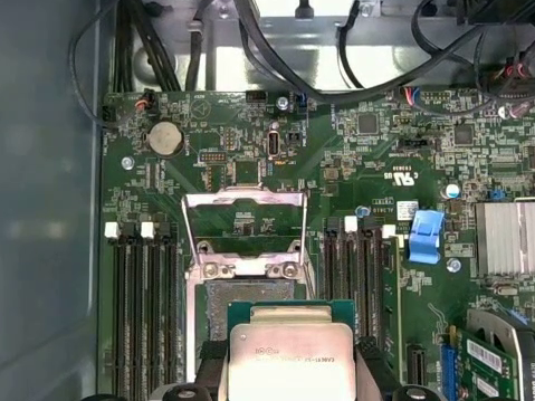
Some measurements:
- Say the silver heatsink is blown leftward. Does it drift toward the edge or the middle of the image?
- the middle
- To get the blue connector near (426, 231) sliding away from the silver heatsink, which side of it do I hit, right or left, camera view?
- right
